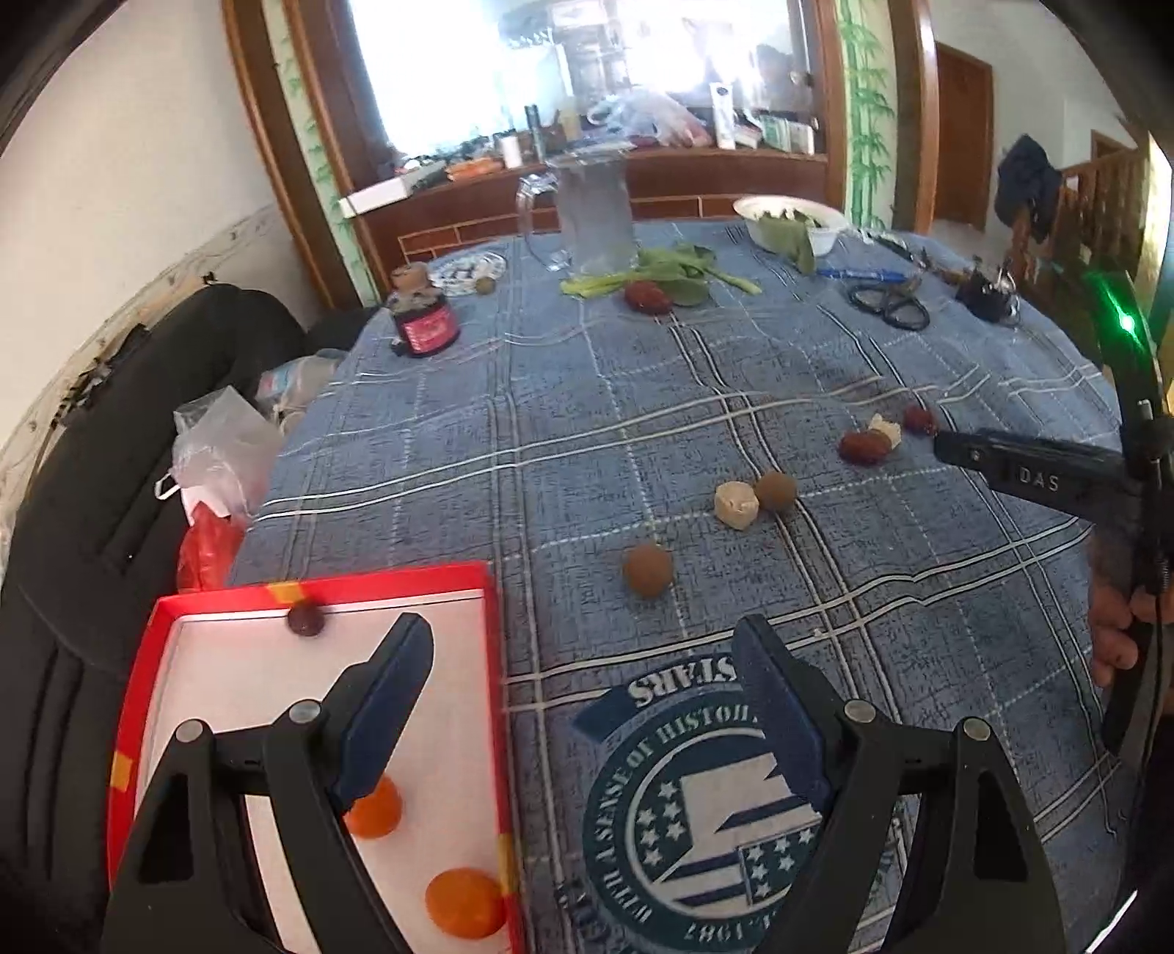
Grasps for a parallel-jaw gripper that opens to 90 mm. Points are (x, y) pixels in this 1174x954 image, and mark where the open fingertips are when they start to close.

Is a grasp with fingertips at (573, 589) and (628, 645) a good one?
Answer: No

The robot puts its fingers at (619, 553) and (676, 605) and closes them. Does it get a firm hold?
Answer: Yes

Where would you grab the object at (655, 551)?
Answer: [[602, 580], [695, 572]]

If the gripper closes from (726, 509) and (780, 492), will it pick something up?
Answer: No

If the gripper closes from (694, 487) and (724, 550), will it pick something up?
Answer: No

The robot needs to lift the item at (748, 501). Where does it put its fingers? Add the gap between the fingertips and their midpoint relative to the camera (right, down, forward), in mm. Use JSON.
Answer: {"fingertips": [[738, 474], [772, 535]], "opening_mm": 45, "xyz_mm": [94, 3, 235]}

